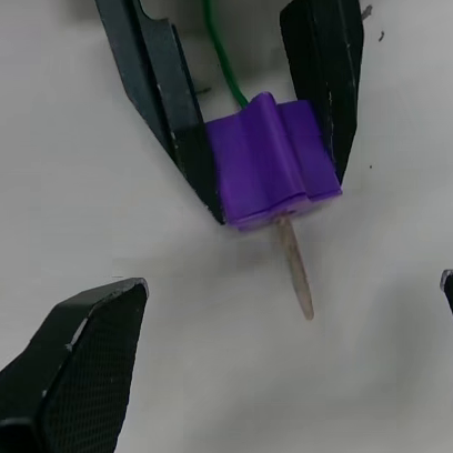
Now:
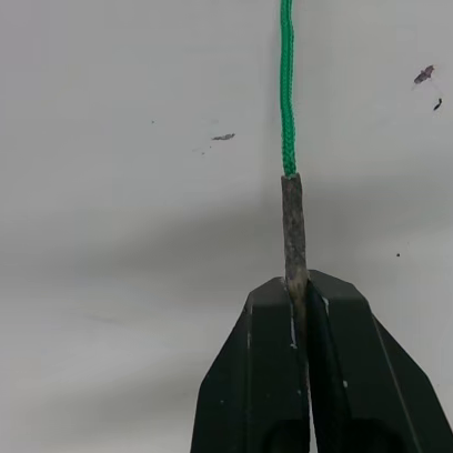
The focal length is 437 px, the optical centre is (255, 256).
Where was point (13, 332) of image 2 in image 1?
[50, 286]
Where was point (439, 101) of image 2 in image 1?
[382, 35]
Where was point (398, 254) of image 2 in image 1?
[370, 166]
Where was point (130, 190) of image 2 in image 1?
[132, 148]
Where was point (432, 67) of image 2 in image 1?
[371, 7]
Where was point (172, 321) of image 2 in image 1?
[187, 254]
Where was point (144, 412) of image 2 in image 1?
[177, 337]
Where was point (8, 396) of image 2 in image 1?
hidden
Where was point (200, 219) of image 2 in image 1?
hidden
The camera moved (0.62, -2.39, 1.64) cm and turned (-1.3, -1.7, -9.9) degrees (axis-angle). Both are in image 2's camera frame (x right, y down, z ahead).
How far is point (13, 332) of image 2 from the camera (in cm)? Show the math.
Same point in image 1: (50, 286)
Lens distortion: small
With the camera's turn undone = (50, 286) rotated by (1.3, 1.7, 9.9) degrees = (64, 242)
Shift in y = 242 - 332 = -90 px
Pixels from centre = 242 - 256 = -14 px
Depth = (focal length · move down - pixels from centre · move ahead) / shift = (437 · (-2.39) - (-14) · 1.64) / (-90) = (-1044.43 - (-22.96)) / (-90) = -1021.47 / (-90) = 11.3 cm
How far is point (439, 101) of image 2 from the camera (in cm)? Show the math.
Same point in image 1: (382, 35)
Lens distortion: small
With the camera's turn undone = (382, 35) rotated by (1.3, 1.7, 9.9) degrees = (436, 47)
Shift in y = 47 - 101 = -54 px
Pixels from centre = 47 - 256 = -209 px
Depth = (focal length · move down - pixels from centre · move ahead) / shift = (437 · (-2.39) - (-209) · 1.64) / (-54) = (-1044.43 - (-342.76)) / (-54) = -701.67 / (-54) = 13.0 cm
